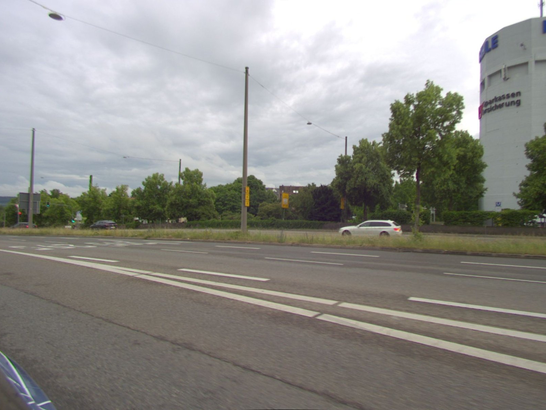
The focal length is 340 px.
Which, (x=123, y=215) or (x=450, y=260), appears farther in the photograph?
(x=123, y=215)

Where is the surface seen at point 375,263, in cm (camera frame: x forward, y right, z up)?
(1116, 339, -188)

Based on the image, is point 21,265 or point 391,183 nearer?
point 21,265

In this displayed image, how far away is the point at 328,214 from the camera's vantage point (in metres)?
43.0

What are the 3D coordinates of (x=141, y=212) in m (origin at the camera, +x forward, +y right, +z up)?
(59.81, -22.65, -1.18)

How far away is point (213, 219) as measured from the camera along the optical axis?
54402 millimetres

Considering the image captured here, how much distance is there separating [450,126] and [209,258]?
13839mm

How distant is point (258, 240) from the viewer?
21.6m

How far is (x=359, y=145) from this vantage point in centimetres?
4245

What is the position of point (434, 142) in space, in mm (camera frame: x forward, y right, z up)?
(17063, 8239, 3107)

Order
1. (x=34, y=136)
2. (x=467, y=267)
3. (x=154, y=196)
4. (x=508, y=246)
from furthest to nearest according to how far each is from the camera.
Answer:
1. (x=154, y=196)
2. (x=34, y=136)
3. (x=508, y=246)
4. (x=467, y=267)

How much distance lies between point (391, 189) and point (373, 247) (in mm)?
26490

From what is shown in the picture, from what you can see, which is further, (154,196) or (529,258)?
(154,196)

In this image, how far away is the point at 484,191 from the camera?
122ft

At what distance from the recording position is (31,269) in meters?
9.96

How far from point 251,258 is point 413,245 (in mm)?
8593

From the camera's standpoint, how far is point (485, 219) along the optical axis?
1343 inches

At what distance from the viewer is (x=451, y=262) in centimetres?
1157

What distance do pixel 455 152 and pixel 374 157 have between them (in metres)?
22.9

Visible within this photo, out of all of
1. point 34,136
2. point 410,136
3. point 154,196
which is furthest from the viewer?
point 154,196

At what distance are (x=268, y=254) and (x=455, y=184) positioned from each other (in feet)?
95.3

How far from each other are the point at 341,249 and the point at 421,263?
7.01 metres

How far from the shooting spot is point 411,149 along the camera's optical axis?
17.2 m
